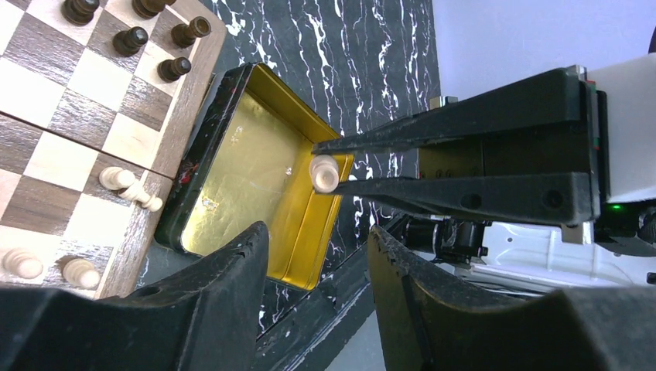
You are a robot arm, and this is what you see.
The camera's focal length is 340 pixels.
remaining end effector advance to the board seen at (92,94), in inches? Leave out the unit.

4.0

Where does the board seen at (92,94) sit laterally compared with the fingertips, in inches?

5.8 left

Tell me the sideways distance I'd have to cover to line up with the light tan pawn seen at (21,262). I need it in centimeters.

15.5 left

